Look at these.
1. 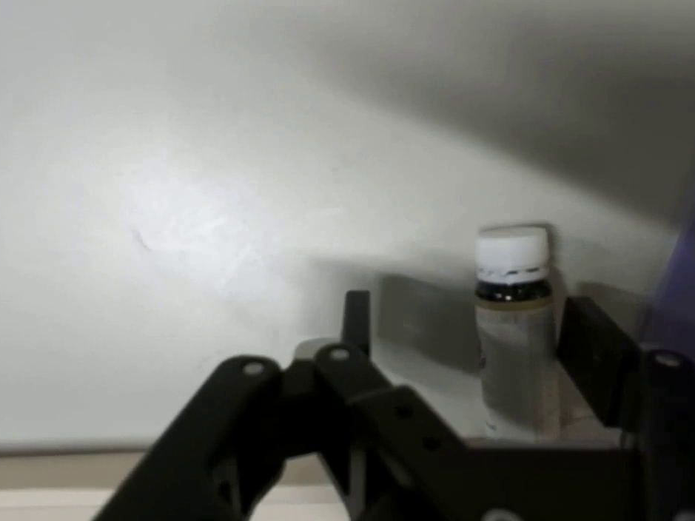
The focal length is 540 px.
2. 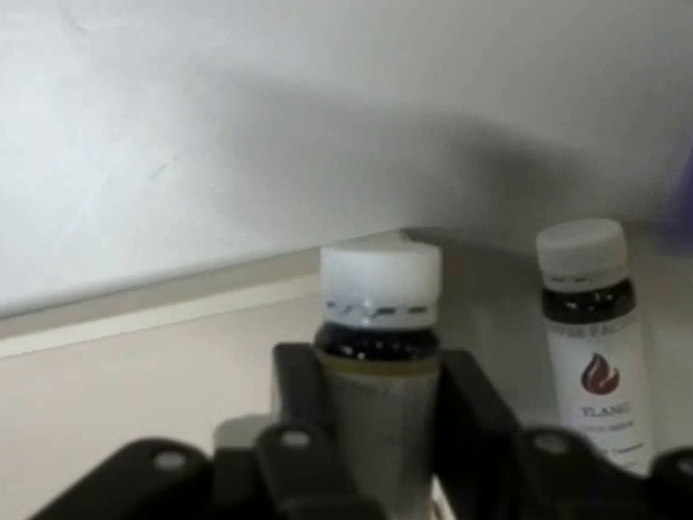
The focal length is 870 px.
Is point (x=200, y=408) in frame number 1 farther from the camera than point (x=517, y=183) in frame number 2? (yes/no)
No.
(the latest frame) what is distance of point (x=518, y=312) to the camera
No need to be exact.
~27cm.
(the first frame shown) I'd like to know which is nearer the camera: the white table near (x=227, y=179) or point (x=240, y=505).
Point (x=240, y=505).
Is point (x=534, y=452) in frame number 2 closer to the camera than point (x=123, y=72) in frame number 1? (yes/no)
Yes.
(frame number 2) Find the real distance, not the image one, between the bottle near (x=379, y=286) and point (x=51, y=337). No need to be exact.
~12cm.
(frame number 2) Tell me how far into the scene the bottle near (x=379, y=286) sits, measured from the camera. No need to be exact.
~17cm.
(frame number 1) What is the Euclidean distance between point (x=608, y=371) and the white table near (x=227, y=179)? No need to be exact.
~13cm.
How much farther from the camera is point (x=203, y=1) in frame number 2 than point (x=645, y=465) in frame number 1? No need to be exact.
15cm.
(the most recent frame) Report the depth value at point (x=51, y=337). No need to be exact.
~24cm.
